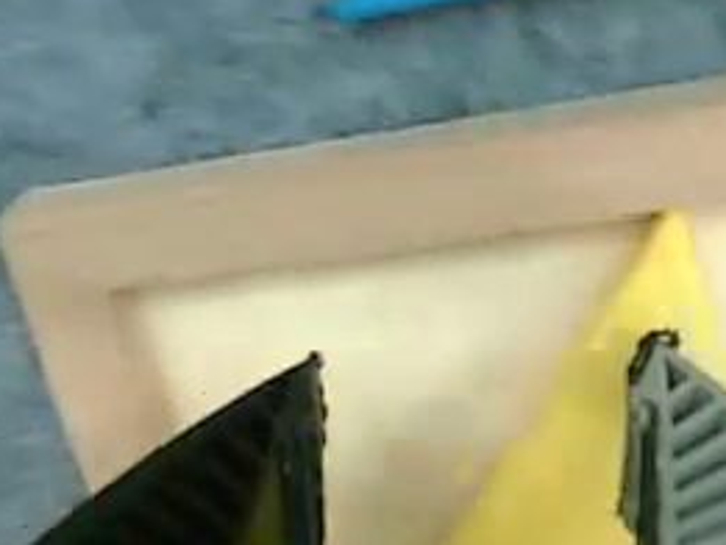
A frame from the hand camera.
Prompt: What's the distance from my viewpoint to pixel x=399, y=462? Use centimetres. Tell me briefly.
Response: From the viewpoint of this photo, pixel x=399, y=462 is 14.7 cm away.

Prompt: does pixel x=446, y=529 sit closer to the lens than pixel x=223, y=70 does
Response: no

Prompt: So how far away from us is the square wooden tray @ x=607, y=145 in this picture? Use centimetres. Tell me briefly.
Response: The z-distance from the camera to the square wooden tray @ x=607, y=145 is 12.1 cm.

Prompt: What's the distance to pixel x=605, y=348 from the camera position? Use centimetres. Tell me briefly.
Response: The distance from the camera to pixel x=605, y=348 is 13.2 cm.

